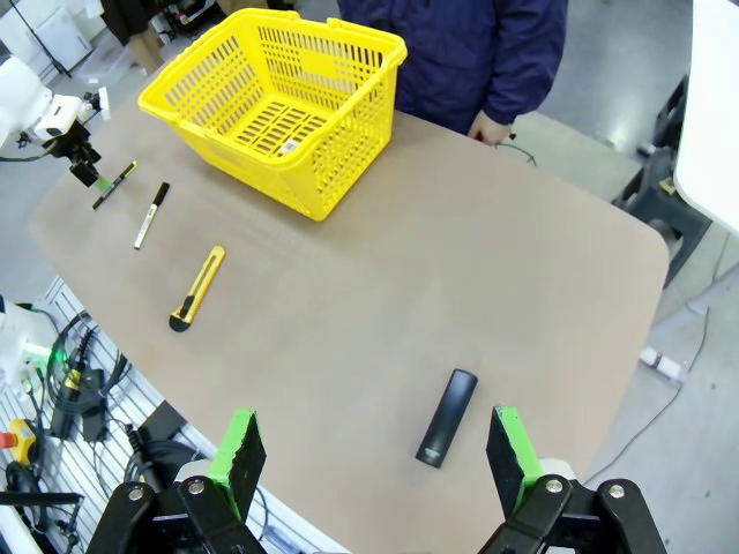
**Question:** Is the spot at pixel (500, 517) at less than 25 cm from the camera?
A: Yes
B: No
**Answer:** B

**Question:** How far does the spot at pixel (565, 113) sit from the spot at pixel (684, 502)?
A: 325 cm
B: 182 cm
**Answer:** B

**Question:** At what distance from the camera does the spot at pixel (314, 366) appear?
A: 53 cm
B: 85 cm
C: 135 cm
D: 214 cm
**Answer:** A

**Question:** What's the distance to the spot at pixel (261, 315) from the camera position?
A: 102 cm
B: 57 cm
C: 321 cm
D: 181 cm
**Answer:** B

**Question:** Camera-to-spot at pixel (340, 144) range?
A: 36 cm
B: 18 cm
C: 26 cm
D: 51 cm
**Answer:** D

